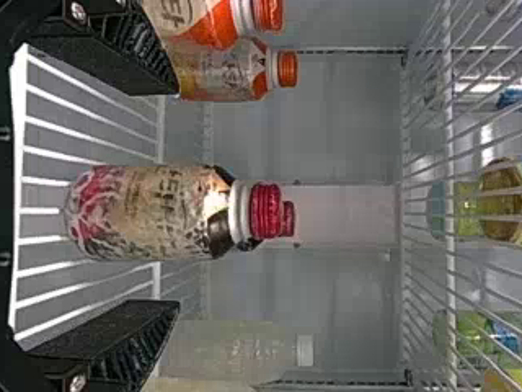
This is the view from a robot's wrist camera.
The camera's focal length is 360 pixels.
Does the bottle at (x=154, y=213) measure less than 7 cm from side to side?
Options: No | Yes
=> Yes
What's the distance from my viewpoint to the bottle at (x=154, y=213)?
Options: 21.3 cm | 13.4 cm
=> 21.3 cm
